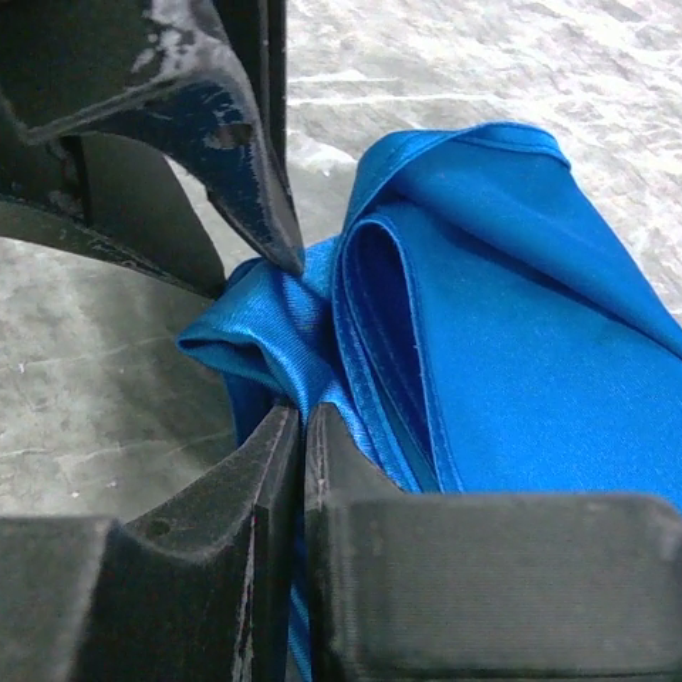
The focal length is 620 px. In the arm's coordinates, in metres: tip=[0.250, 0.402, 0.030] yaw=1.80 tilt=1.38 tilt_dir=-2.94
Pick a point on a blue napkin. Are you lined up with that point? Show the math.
Blue napkin: pixel (472, 323)
Spot straight below the gripper: (299, 445)
Offset right in the picture ≈ 0.048 m
Offset up in the picture ≈ 0.033 m
Picture right, in the arm's axes = (cos(yaw), sin(yaw)) = (cos(1.80), sin(1.80)) = (-0.227, 0.974)
Picture up, in the arm's axes = (-sin(yaw), cos(yaw)) = (-0.974, -0.227)
Move = offset right * picture right + offset up * picture up = 0.048 * (-0.227, 0.974) + 0.033 * (-0.974, -0.227) = (-0.043, 0.039) m
Target = tip + move = (0.250, 0.402) + (-0.043, 0.039) = (0.207, 0.441) m
Length of the move = sqrt((-0.043)^2 + 0.039^2) = 0.058 m
Lined up (within 0.02 m)? 0.058 >= 0.02, so no
